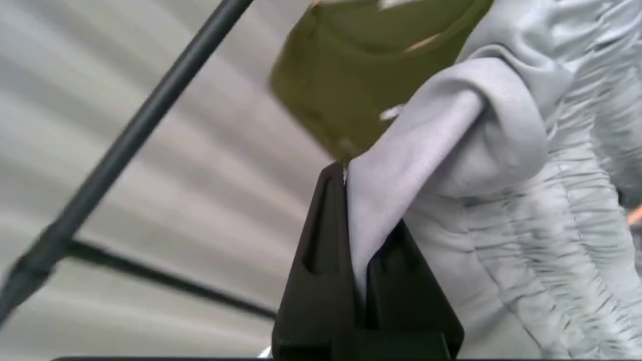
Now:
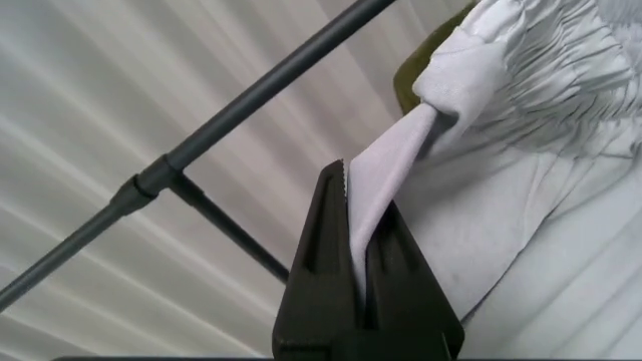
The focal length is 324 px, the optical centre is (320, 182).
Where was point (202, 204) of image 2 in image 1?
[109, 260]
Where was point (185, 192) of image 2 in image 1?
[85, 254]
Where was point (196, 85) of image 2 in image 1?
[69, 135]
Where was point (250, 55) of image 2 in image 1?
[121, 89]
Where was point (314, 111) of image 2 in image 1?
[209, 127]
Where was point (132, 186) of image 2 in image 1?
[19, 271]
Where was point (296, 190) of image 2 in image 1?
[216, 208]
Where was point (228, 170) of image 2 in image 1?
[137, 212]
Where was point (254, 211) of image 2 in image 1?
[179, 243]
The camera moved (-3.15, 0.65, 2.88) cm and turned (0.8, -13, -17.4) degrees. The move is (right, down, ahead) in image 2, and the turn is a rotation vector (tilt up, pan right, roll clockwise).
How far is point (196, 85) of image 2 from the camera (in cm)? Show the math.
Same point in image 1: (69, 135)
Lens distortion: small
Corrected for the turn = (69, 135) rotated by (-0.8, 13, 17.4) degrees = (191, 92)
Disparity in y = 92 - 85 = 7 px, too small to triangulate
Estimated depth ≈ 82.0 cm
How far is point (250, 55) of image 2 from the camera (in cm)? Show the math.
Same point in image 1: (121, 89)
Lens distortion: small
Corrected for the turn = (121, 89) rotated by (-0.8, 13, 17.4) degrees = (242, 63)
Disparity in x = 242 - 250 = -8 px, too small to triangulate
Estimated depth ≈ 82.1 cm
